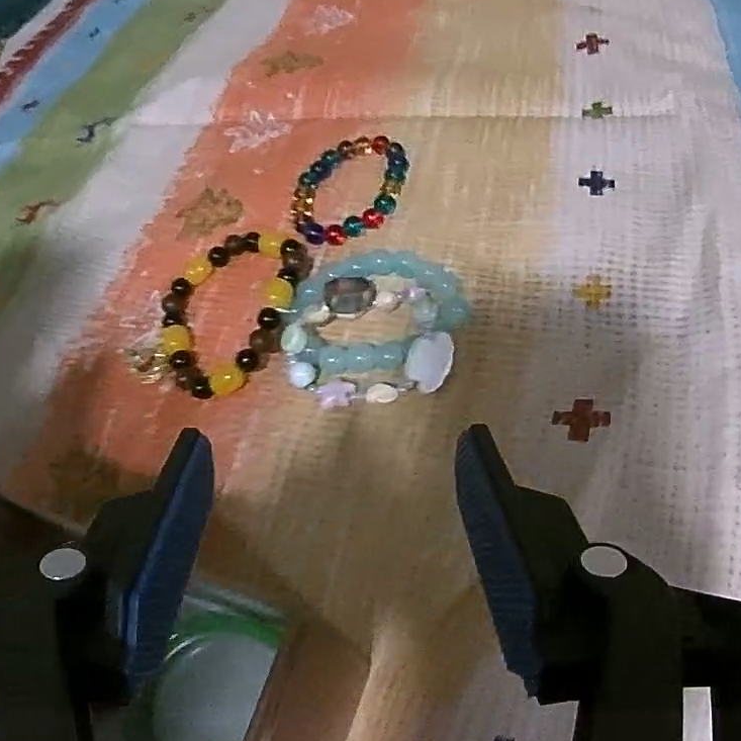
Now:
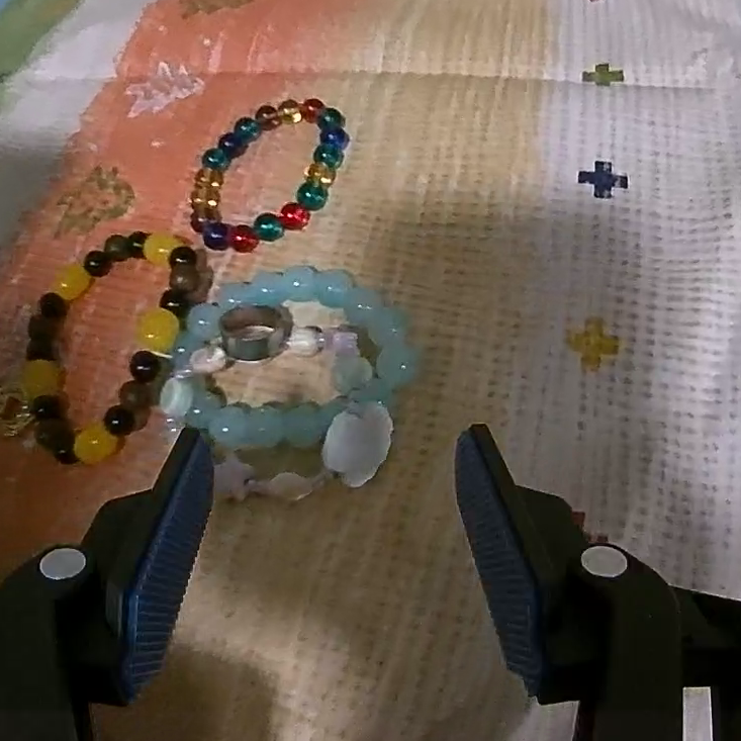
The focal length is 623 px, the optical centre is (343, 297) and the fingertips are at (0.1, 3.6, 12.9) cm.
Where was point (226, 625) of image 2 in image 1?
[335, 496]
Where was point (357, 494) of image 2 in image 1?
[431, 397]
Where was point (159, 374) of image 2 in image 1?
[280, 324]
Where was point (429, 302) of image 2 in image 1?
[474, 271]
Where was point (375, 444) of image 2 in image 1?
[443, 362]
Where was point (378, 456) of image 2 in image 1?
[445, 370]
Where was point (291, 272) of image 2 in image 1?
[373, 255]
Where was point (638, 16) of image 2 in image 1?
[624, 64]
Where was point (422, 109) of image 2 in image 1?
[462, 141]
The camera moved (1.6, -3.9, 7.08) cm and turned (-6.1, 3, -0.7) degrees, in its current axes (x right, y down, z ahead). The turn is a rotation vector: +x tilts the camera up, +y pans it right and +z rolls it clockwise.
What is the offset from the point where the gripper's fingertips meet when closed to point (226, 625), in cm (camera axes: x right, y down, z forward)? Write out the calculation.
In image 1: (335, 496)
Lens distortion: too large to triangulate
Depth ≈ 14.6 cm
Right of the camera ≈ -3.1 cm
Down from the camera ≈ 8.6 cm
From the fingertips = (right, down, depth) − fingertips = (-3.1, 8.6, 14.6) − (0.1, 3.6, 12.9) = (-3.2, 5.0, 1.7) cm
Between the fingers? no
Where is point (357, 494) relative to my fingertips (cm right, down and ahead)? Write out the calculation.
In image 1: (431, 397)
Lens distortion: small
With the camera's turn undone = (431, 397) rotated by (6.1, -3, 0.7) degrees = (396, 330)
Shift in y = 330 − 494 = -164 px
Pixels from centre = 330 − 297 = 33 px
Depth = (focal length × move down − pixels from centre × move ahead) ÷ shift = (623 × (-3.9) − 33 × 7.08) ÷ (-164) = (-2429.7 − 233.64) ÷ (-164) = -2663.34 ÷ (-164) = 16.2 cm
Right of the camera ≈ 0.4 cm
Down from the camera ≈ 5.3 cm
From the fingertips = (right, down, depth) − fingertips = (0.4, 5.3, 16.2) − (0.1, 3.6, 12.9) = (0.3, 1.7, 3.3) cm
Between the fingers? no
